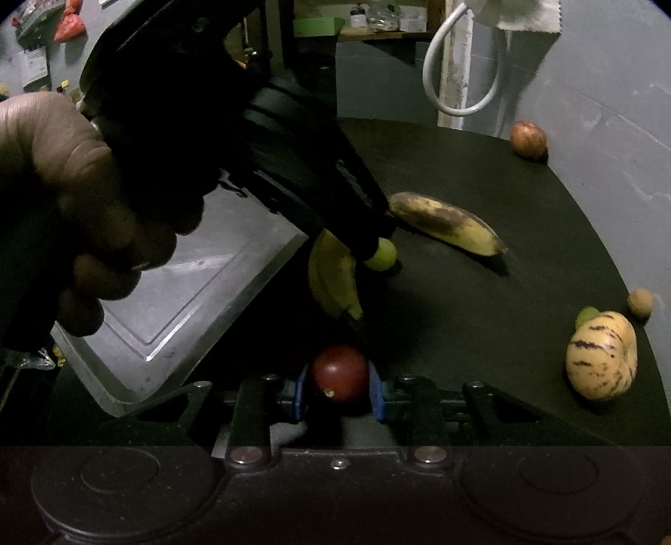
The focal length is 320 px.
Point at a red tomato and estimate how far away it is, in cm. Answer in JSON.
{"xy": [341, 372], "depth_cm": 13.0}
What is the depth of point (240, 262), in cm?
24.1
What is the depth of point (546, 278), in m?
0.22
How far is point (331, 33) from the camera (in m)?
1.40
